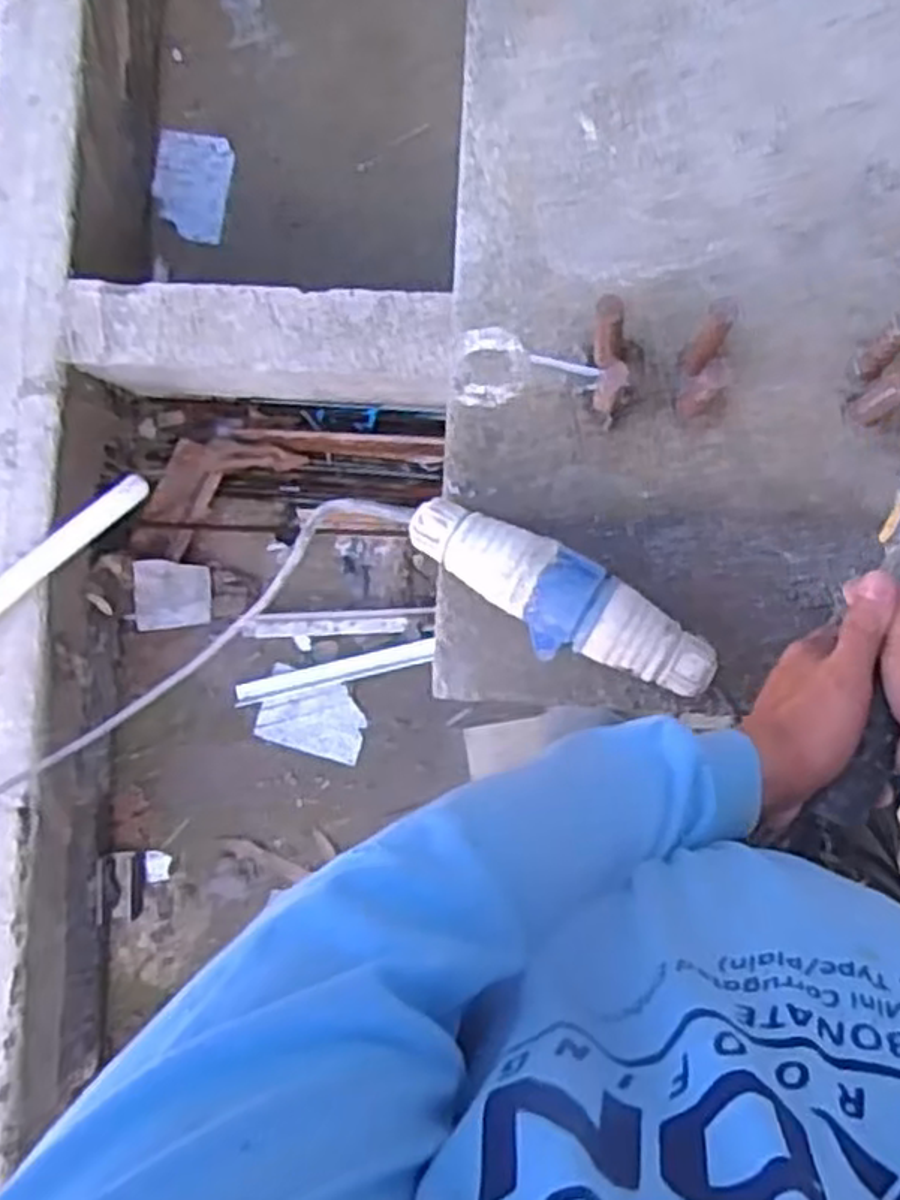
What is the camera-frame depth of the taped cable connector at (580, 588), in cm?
59.9
